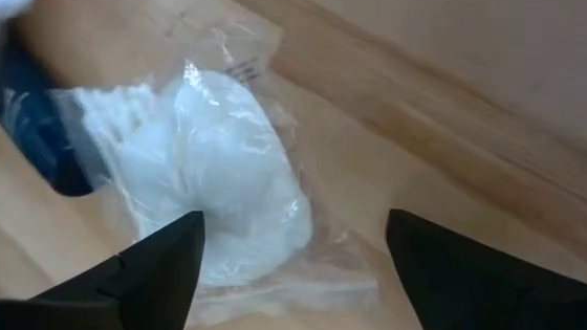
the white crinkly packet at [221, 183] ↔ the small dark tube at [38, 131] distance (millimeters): 82
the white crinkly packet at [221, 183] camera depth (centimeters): 12.3
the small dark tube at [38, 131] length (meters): 0.068
